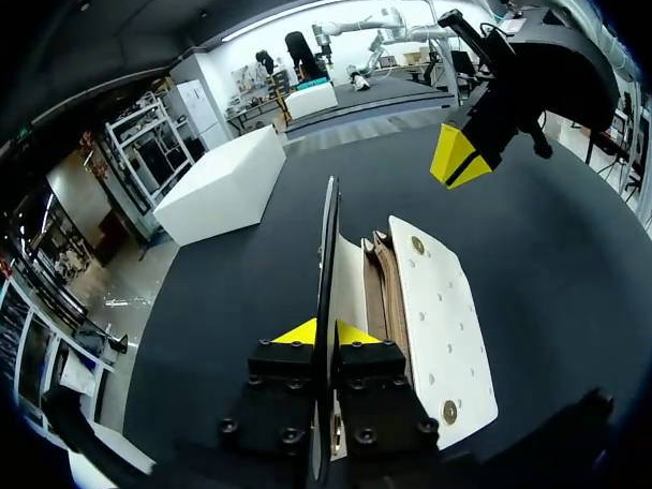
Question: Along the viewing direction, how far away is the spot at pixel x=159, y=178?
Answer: Roughly 106.3 inches.

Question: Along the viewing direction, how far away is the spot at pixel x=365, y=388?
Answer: Roughly 2.7 inches.

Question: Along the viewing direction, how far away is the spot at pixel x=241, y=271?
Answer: Roughly 17.2 inches.

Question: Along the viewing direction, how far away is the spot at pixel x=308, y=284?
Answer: Roughly 14.3 inches.

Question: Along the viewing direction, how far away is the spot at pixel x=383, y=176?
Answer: Roughly 20.4 inches.

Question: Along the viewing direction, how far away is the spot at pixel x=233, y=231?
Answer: Roughly 22.0 inches.

